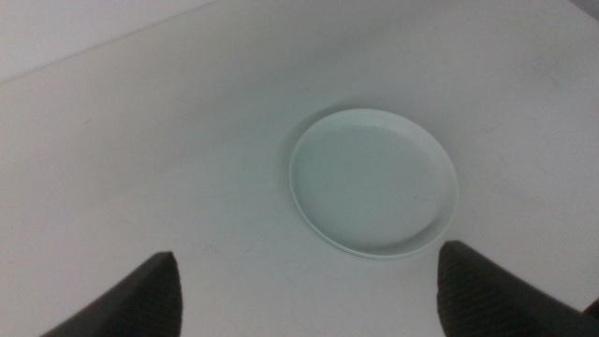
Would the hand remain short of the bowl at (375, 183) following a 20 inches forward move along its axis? nope
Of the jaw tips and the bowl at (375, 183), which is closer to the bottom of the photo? the jaw tips
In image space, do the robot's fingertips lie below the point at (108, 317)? nope
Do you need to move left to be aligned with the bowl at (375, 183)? nope
